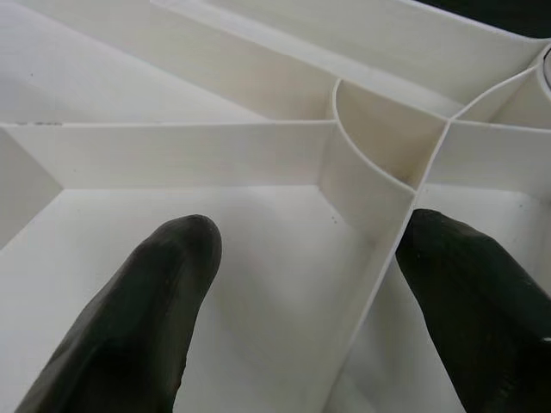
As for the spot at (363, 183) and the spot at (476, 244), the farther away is the spot at (363, 183).
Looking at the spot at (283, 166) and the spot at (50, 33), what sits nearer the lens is the spot at (283, 166).
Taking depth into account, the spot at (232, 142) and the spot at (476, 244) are 3.1 inches apart.
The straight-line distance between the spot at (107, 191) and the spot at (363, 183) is 4.1 inches.
